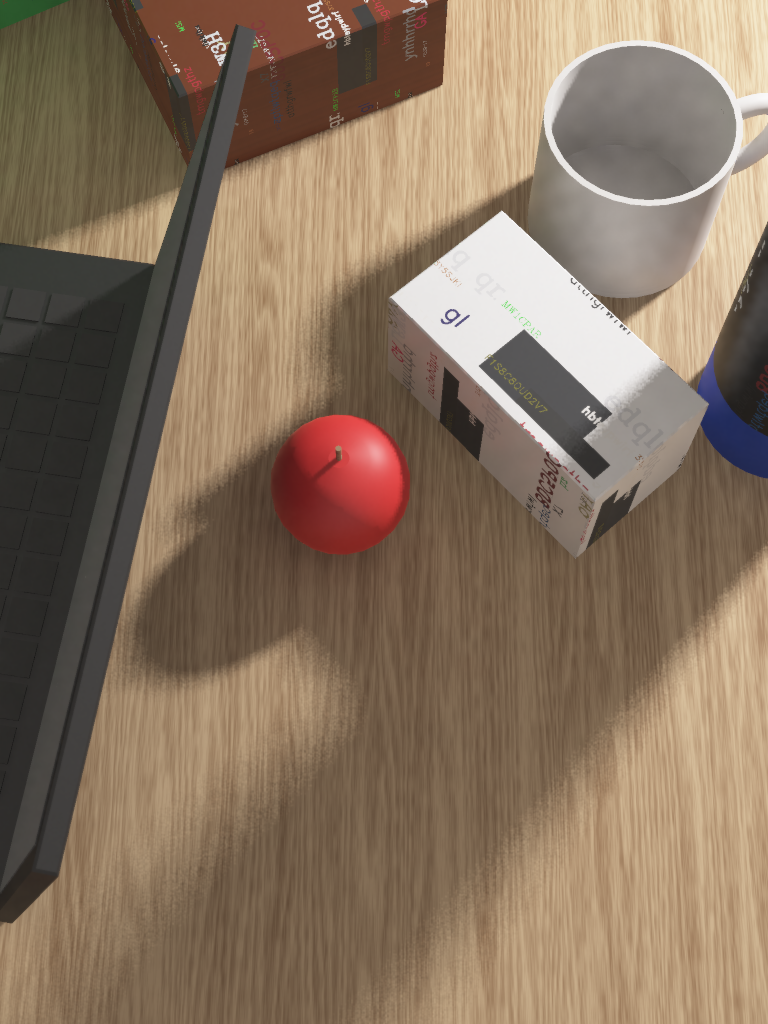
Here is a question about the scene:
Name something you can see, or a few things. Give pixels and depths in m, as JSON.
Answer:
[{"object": "box", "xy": [540, 382], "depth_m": 0.648}]

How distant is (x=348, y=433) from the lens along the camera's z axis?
0.654m

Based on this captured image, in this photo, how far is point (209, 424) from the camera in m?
0.716

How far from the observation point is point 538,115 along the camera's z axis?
0.783 meters

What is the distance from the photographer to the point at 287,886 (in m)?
0.637

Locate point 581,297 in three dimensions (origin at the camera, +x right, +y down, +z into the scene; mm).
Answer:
(86, -93, 664)

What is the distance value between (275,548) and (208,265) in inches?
6.03

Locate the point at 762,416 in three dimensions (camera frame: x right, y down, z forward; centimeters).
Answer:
(16.4, -4.1, 65.9)

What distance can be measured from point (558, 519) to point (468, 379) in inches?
3.02

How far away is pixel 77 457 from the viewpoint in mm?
696

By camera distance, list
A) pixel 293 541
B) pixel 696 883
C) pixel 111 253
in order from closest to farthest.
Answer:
pixel 696 883
pixel 293 541
pixel 111 253

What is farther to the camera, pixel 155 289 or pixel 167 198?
pixel 167 198

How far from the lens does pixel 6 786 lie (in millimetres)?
640

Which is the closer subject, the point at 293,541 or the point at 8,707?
the point at 8,707

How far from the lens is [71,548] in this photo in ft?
2.231

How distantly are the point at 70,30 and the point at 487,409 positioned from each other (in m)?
0.330

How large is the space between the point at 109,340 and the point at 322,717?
20.6 centimetres

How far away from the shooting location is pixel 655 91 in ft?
2.389
